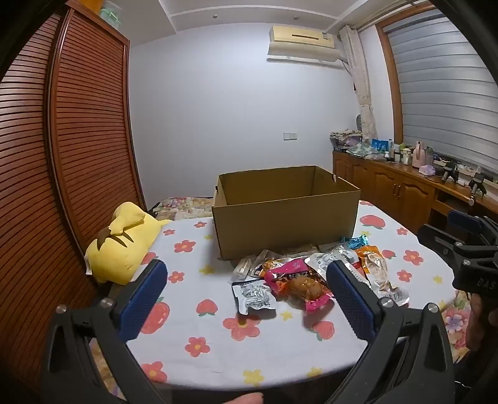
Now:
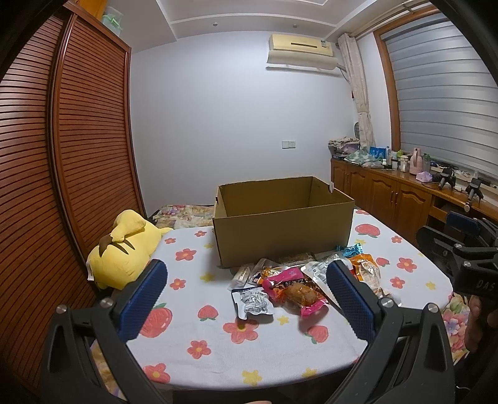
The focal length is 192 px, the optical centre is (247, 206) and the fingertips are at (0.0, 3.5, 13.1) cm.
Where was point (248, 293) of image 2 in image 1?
[249, 287]
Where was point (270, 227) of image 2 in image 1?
[272, 216]
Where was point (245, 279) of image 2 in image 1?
[246, 271]
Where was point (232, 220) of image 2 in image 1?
[232, 208]
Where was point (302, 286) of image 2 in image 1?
[306, 279]
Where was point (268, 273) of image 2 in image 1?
[270, 265]
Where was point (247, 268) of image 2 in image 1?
[248, 260]
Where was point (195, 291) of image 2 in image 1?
[194, 285]
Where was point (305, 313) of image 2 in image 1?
[310, 307]
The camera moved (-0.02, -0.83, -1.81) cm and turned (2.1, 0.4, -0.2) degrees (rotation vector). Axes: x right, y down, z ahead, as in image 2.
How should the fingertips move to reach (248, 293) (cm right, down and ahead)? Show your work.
Same point in image 1: (249, 287)
Lens distortion: small
With the camera's turn undone = (249, 287) rotated by (-2.1, -0.4, 0.2) degrees = (247, 295)
Disparity in y = 295 − 293 = 2 px, too small to triangulate
Estimated depth ≈ 31.1 cm
Right of the camera ≈ 0.1 cm
Down from the camera ≈ 15.3 cm
Offset = (right, down, depth) − fingertips = (0.1, 15.3, 31.1) − (0.0, 3.5, 13.1) = (0.1, 11.8, 18.0) cm
If I closed now, would that point be between the fingertips? no
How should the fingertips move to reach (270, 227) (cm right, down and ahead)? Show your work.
Same point in image 1: (272, 216)
Lens distortion: small
With the camera's turn undone = (272, 216) rotated by (-2.1, -0.4, 0.2) degrees = (271, 223)
Disparity in y = 223 − 227 = -4 px, too small to triangulate
Estimated depth ≈ 36.7 cm
Right of the camera = (x − centre x) × depth ÷ focal length = (270 − 247) × 36.7 ÷ 192 = 4.4 cm
Down from the camera = (y − centre y) × depth ÷ focal length = (227 − 206) × 36.7 ÷ 192 = 4.0 cm
Offset = (right, down, depth) − fingertips = (4.4, 4.0, 36.7) − (0.0, 3.5, 13.1) = (4.4, 0.5, 23.6) cm
If I closed now, would that point be between the fingertips? no
